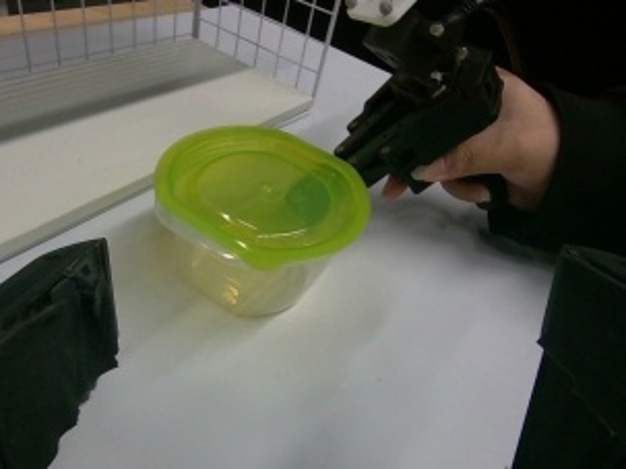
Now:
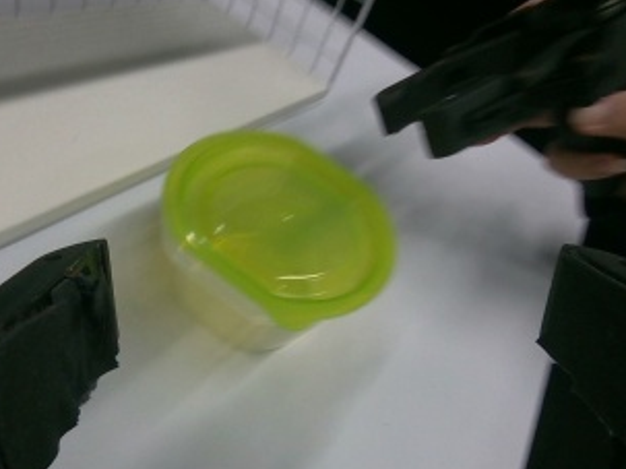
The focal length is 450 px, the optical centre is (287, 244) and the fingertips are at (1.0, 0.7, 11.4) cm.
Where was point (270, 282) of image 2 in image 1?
[258, 239]
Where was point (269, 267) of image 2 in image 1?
[257, 228]
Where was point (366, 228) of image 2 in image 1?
[341, 188]
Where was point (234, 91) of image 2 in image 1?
[224, 108]
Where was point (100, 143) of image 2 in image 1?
[105, 161]
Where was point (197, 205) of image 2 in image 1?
[186, 189]
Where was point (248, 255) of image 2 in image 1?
[237, 221]
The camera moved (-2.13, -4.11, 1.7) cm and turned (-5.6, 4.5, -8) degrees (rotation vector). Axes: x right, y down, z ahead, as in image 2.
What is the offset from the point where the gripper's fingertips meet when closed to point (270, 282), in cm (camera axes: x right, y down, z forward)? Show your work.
Same point in image 1: (258, 239)
Lens distortion: small
Without the rotation = (258, 239) rotated by (5.6, -4.5, 8) degrees = (226, 188)
Shift in y = 188 - 282 = -94 px
Pixels from centre = 188 - 244 = -56 px
Depth = (focal length * move down - pixels from centre * move ahead) / shift = (450 * (-4.11) - (-56) * 1.7) / (-94) = (-1849.5 - (-95.2)) / (-94) = -1754.3 / (-94) = 18.7 cm
Right of the camera = (x - centre x) * depth / focal length = (270 - 287) * 18.7 / 450 = -0.7 cm
Down from the camera = (y - centre y) * depth / focal length = (282 - 244) * 18.7 / 450 = 1.6 cm
From the fingertips = (right, down, depth) - fingertips = (-0.7, 1.6, 18.7) - (1.0, 0.7, 11.4) = (-1.7, 0.9, 7.3) cm
Between the fingers? no
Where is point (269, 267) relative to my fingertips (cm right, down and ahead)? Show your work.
Same point in image 1: (257, 228)
Lens distortion: small
Without the rotation = (257, 228) rotated by (5.6, -4.5, 8) degrees = (227, 177)
Shift in y = 177 - 267 = -90 px
Pixels from centre = 177 - 244 = -67 px
Depth = (focal length * move down - pixels from centre * move ahead) / shift = (450 * (-4.11) - (-67) * 1.7) / (-90) = (-1849.5 - (-113.9)) / (-90) = -1735.6 / (-90) = 19.3 cm
Right of the camera = (x - centre x) * depth / focal length = (269 - 287) * 19.3 / 450 = -0.8 cm
Down from the camera = (y - centre y) * depth / focal length = (267 - 244) * 19.3 / 450 = 1.0 cm
From the fingertips = (right, down, depth) - fingertips = (-0.8, 1.0, 19.3) - (1.0, 0.7, 11.4) = (-1.8, 0.3, 7.9) cm
Between the fingers? no
